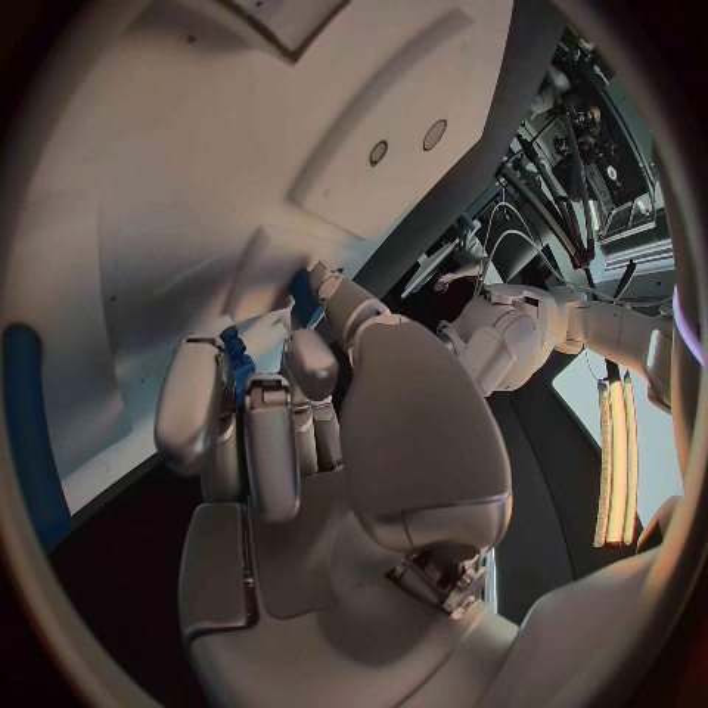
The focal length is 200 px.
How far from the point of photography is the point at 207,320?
0.309 ft

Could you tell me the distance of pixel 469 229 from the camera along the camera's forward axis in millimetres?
1004

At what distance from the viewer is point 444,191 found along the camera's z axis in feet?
0.724

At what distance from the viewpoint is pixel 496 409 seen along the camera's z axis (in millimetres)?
2135

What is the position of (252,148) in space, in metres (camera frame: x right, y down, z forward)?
(-0.031, -0.053, 0.047)

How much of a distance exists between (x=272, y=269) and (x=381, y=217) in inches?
3.76

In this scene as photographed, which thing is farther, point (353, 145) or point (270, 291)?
point (270, 291)

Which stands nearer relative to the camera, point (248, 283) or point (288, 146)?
point (288, 146)

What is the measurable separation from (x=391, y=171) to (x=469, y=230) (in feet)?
4.207

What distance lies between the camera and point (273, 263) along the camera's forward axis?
0.314 feet

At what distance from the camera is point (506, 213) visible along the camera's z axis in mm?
933

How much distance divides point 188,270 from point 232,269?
0.077 feet

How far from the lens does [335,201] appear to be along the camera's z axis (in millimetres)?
91

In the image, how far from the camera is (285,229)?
0.090m

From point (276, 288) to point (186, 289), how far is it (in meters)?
0.055

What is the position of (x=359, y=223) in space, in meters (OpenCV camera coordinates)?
(0.007, -0.072, 0.126)

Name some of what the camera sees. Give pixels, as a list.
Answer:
- long blue bar (30, 428)
